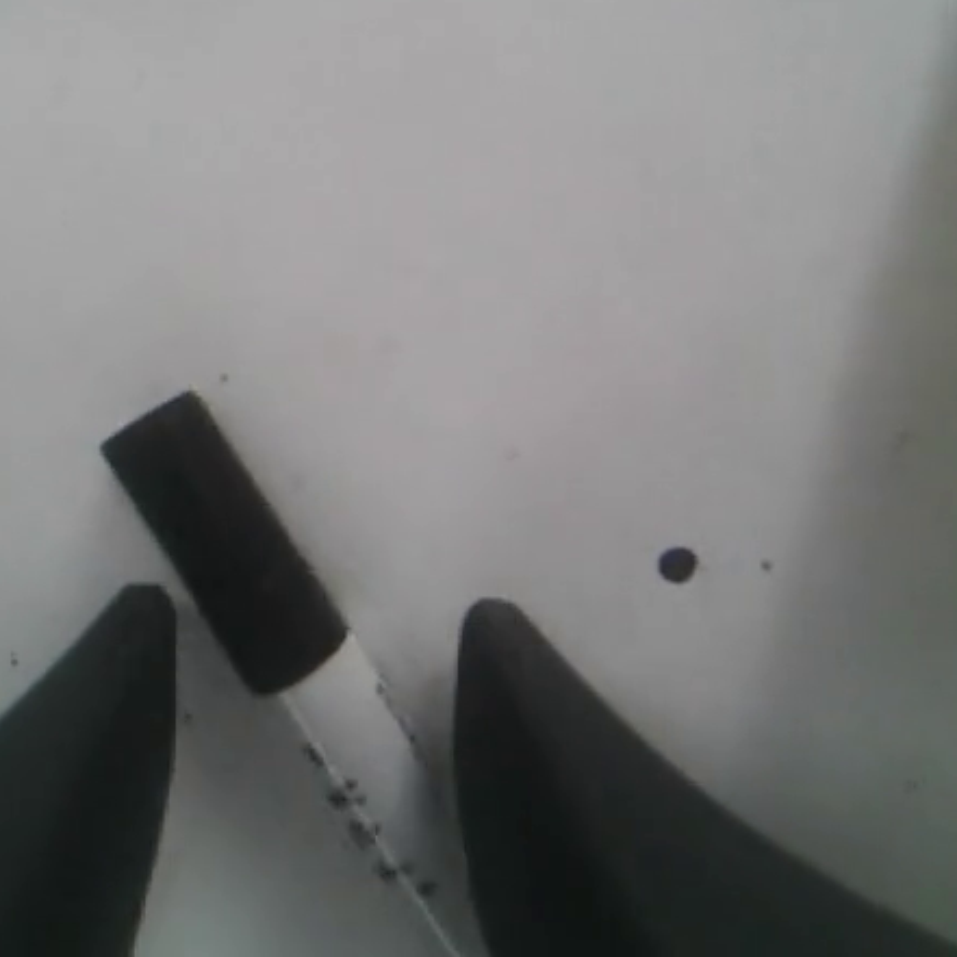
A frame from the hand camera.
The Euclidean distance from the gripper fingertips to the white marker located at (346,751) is 0.9 centimeters.
